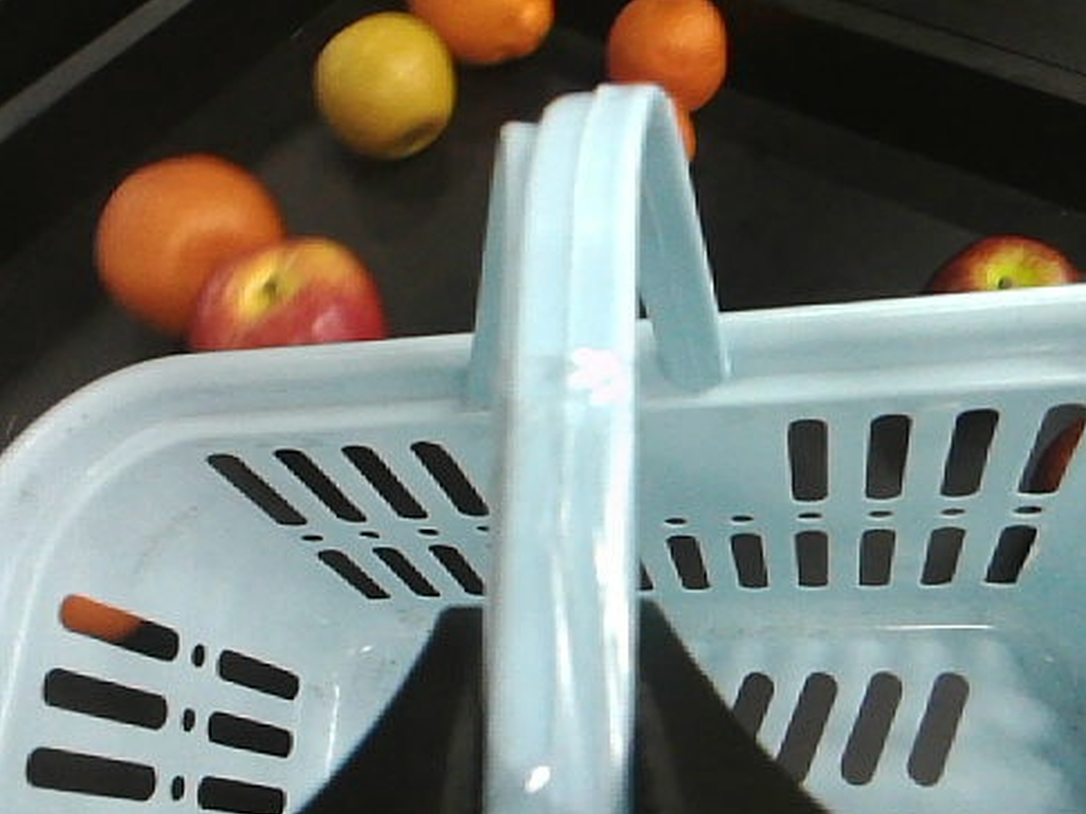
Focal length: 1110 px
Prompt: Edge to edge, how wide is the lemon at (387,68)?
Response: 8.2 centimeters

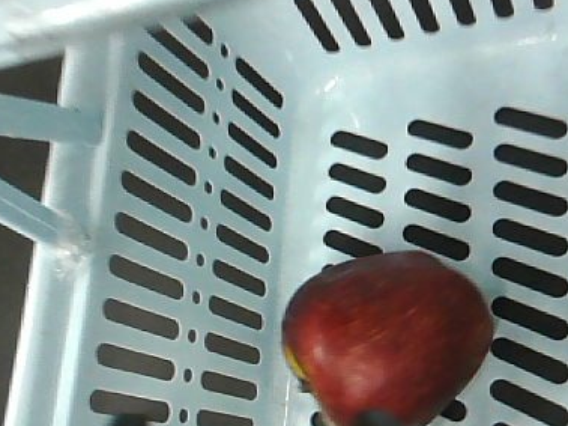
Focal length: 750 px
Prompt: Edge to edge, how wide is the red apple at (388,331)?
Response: 7.7 centimeters

